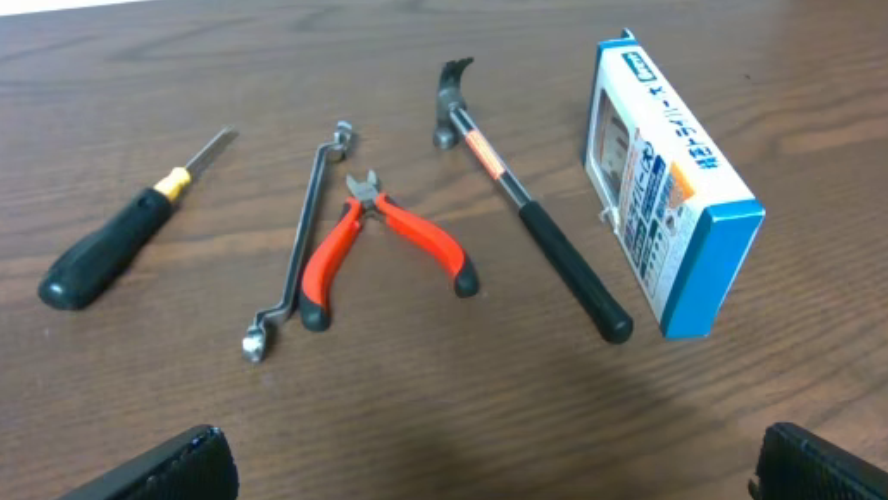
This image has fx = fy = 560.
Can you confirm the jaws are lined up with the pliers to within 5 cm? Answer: no
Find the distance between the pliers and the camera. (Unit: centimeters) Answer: 30.0
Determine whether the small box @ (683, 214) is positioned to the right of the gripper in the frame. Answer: yes
